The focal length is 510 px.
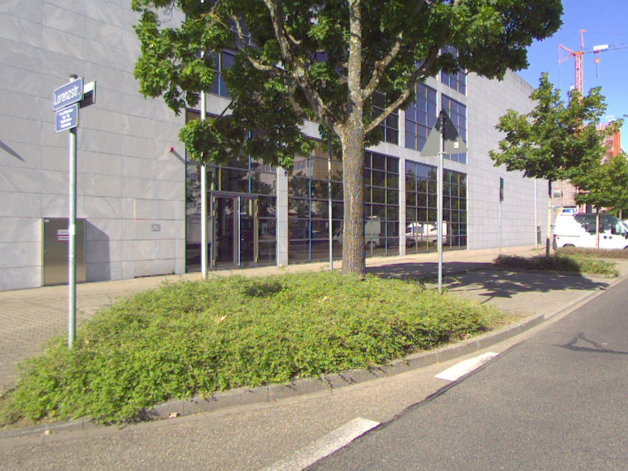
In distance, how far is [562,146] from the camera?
60.4ft

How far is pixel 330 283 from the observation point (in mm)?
7746

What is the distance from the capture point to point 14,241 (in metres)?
12.4

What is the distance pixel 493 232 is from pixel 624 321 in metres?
35.0

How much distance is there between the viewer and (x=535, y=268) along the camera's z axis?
60.7 feet

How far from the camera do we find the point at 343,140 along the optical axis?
339 inches

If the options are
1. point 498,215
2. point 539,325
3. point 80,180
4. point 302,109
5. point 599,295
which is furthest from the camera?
point 498,215

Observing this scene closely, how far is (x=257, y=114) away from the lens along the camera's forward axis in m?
11.3

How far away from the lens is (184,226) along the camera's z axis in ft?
54.9

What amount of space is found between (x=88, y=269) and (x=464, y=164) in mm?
29313

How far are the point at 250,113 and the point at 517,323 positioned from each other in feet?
22.2

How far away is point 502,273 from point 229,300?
12999mm

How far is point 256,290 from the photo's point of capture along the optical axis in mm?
7372

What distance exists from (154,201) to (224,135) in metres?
5.11

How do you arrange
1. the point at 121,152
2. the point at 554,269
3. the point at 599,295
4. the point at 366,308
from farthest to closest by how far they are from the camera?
1. the point at 554,269
2. the point at 121,152
3. the point at 599,295
4. the point at 366,308

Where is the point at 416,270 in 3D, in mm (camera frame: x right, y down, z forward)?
(3447, 1108, 17230)

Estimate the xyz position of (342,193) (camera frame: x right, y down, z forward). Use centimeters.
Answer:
(48, -70, 865)

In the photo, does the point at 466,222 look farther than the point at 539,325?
Yes

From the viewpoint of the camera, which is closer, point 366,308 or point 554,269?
point 366,308

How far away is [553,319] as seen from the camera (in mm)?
8987

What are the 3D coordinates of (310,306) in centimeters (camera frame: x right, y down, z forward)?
(-4, 87, 657)

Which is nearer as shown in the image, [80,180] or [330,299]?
[330,299]

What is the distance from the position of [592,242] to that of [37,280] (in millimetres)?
28209
